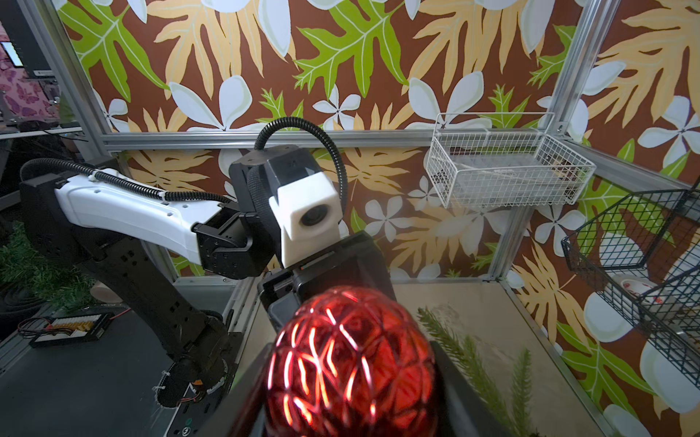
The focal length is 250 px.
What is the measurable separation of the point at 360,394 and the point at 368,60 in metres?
0.554

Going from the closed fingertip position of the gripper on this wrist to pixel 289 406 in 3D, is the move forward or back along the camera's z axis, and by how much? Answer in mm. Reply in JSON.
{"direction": "back", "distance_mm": 30}

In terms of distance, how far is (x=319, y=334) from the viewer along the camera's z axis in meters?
0.069

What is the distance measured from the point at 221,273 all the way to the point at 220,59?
0.422 meters

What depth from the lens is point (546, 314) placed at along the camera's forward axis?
2.031 feet

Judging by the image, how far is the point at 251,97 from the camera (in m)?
0.524

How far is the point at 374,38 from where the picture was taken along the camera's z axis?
0.479 meters

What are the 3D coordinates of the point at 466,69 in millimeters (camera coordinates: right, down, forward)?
(245, -290, 512)

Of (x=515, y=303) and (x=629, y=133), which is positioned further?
(x=515, y=303)

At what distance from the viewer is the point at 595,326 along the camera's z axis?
1.631ft

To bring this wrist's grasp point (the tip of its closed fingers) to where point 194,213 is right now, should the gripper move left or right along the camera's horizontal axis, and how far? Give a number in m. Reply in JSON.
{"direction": "left", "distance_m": 0.176}

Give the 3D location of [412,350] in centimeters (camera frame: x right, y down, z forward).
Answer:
(1.8, 3.5, 7.0)

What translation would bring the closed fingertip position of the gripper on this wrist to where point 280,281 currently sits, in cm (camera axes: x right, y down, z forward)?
(-5.3, -0.5, 9.5)

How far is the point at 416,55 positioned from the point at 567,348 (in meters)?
0.691

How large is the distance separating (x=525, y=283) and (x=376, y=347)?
804mm

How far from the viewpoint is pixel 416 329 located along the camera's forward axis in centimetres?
7.6

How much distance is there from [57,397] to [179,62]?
676 mm

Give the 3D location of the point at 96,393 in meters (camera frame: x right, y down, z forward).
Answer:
(-0.516, 0.335, 0.501)

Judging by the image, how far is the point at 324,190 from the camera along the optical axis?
0.149m

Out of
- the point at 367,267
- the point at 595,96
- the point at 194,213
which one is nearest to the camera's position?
the point at 367,267

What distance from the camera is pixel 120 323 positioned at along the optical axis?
0.633 m

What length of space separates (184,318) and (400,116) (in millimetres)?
571

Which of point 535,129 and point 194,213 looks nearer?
point 194,213

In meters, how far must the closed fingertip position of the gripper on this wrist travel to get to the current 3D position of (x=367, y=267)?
0.097

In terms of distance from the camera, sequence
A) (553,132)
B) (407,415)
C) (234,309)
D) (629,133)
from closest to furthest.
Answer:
(407,415) < (629,133) < (553,132) < (234,309)

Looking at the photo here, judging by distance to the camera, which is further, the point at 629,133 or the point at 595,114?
the point at 595,114

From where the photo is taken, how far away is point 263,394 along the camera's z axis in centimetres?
6.9
